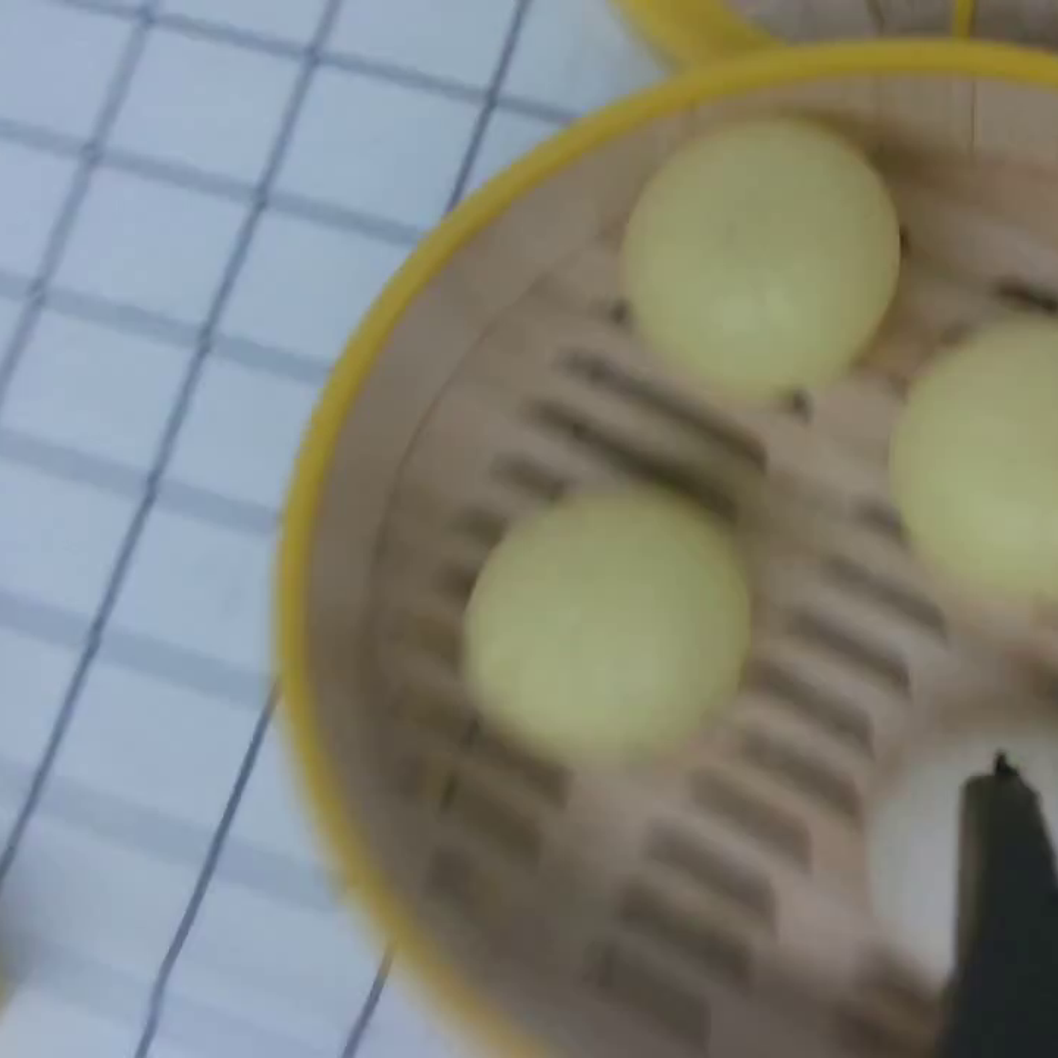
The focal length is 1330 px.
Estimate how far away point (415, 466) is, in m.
0.292
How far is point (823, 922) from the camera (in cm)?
27.1
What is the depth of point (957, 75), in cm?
26.1
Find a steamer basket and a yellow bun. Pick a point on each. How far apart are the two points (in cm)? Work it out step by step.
Steamer basket: at (617, 908), depth ≈ 27.4 cm
Yellow bun: at (761, 247), depth ≈ 25.7 cm
Difference in the image plane ≈ 13.5 cm
Depth difference = 27.4 - 25.7 = 1.7 cm
Distance = sqrt(difference in the image plane^2 + depth difference^2) = sqrt(13.5^2 + 1.7^2) = 13.6 cm
